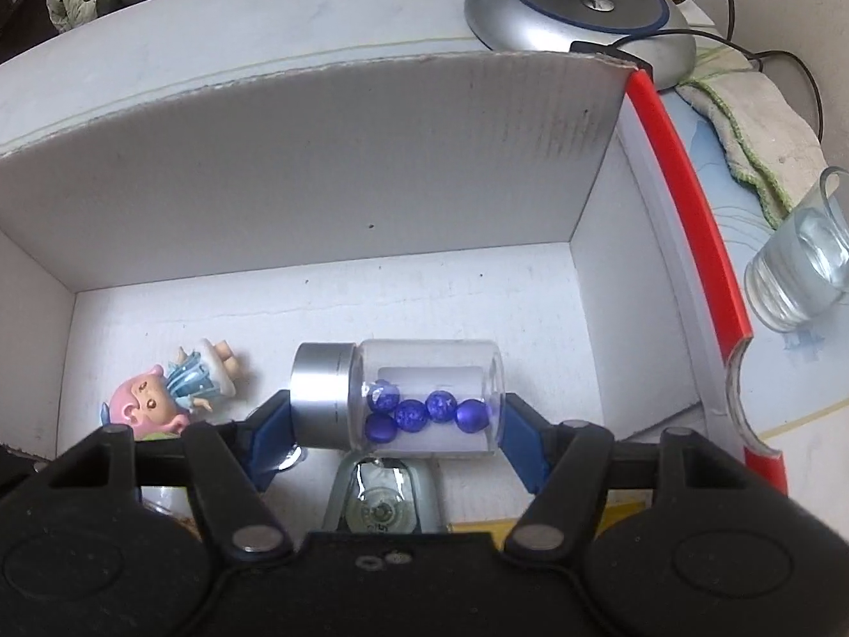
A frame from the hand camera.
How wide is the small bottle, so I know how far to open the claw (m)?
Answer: About 0.03 metres.
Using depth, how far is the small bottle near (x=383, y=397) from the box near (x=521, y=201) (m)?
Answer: About 0.10 metres.
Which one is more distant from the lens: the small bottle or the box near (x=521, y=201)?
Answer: The box.
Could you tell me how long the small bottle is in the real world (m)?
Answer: About 0.06 metres.
